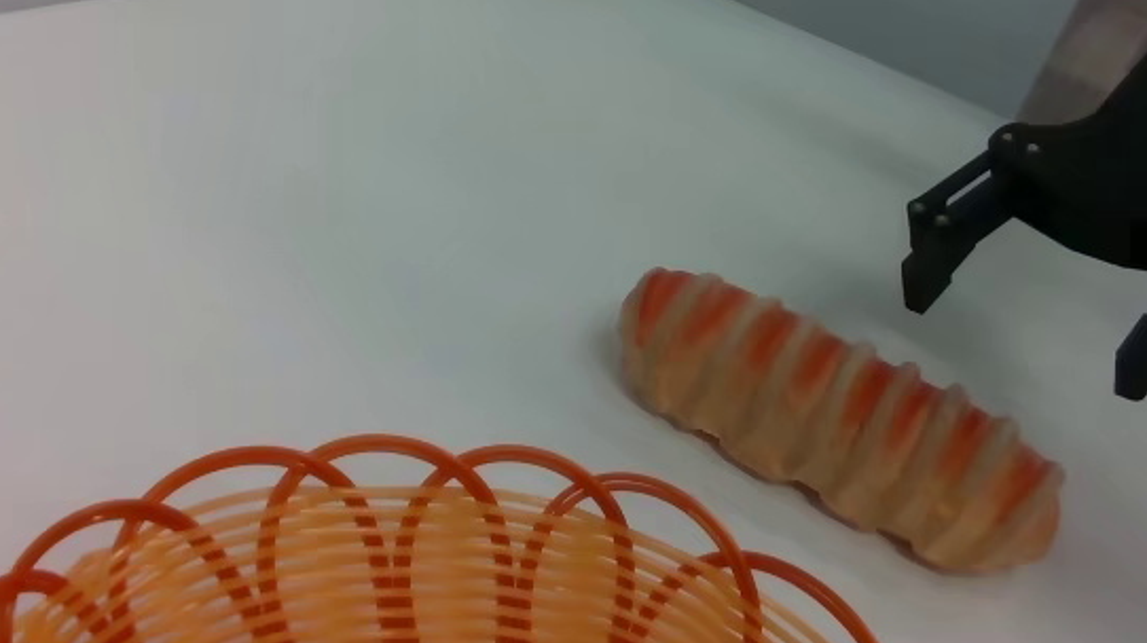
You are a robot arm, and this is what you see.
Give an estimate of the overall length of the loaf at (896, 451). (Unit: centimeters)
13.8 centimetres.
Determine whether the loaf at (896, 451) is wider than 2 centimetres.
Yes.
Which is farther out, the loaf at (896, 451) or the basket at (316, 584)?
The loaf.
